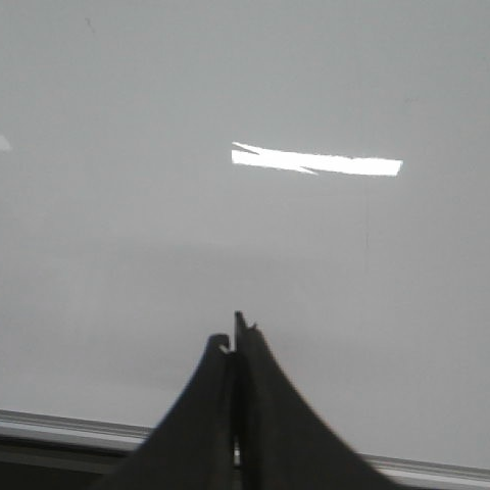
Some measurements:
Query: would 20 centimeters of forward travel leave the gripper short of the board at x=211, y=82
Reply YES or NO.
Result: YES
Query: how much to move the arm left or right and up or down so it lines up with the board at x=211, y=82
Result: 1.6 centimeters left, 4.7 centimeters up
